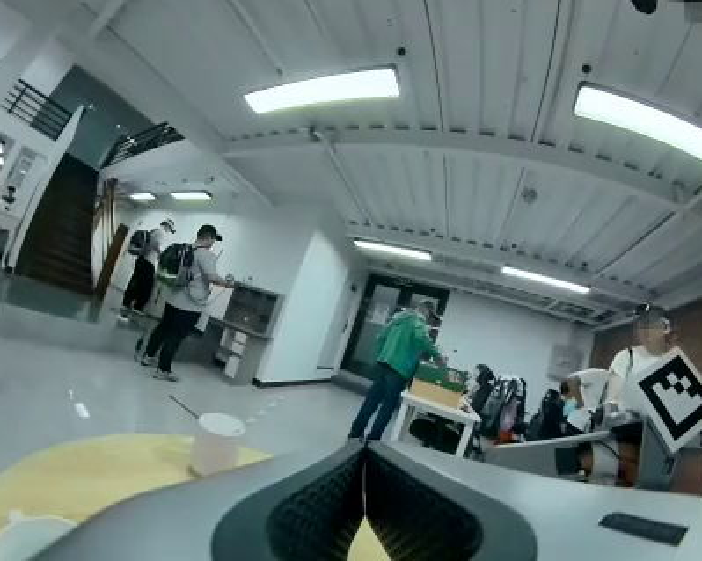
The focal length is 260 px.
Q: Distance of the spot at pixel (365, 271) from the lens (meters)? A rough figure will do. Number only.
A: 5.60
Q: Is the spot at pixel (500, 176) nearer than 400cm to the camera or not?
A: yes
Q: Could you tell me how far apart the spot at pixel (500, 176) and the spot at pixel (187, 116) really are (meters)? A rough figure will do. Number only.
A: 3.60
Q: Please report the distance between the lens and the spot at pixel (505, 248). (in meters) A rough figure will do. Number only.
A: 3.68
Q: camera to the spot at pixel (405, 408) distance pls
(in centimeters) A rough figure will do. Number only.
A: 188
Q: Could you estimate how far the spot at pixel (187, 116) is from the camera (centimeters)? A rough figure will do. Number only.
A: 276
